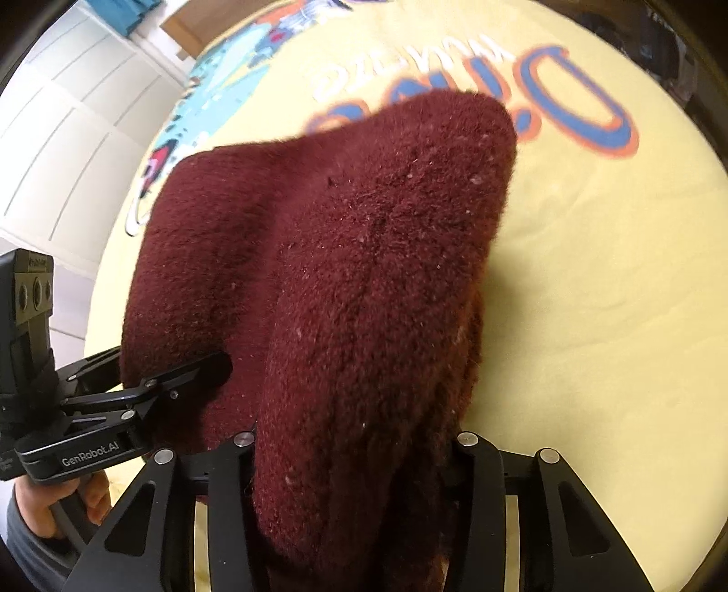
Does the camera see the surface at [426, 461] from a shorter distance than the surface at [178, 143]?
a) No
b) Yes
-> b
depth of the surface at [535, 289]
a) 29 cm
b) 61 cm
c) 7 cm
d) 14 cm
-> d
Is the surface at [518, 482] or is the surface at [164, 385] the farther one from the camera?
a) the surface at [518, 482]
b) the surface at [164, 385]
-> b
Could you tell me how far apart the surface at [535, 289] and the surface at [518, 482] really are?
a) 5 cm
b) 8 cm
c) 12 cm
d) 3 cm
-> c
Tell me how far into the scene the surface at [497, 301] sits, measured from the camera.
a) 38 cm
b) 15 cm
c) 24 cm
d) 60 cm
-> b
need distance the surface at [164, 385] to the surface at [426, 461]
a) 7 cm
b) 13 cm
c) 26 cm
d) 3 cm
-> b
